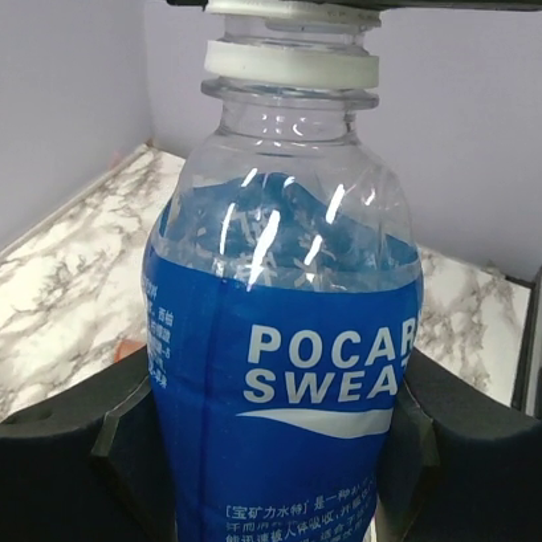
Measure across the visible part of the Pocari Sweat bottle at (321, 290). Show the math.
Physical size ≈ 4.8 cm
Opposite edges: (145, 290), (420, 290)
Size in pixels = 420 - 145 = 275 px
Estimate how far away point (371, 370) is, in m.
0.09
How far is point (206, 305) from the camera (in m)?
0.08
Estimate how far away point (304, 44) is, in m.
0.09
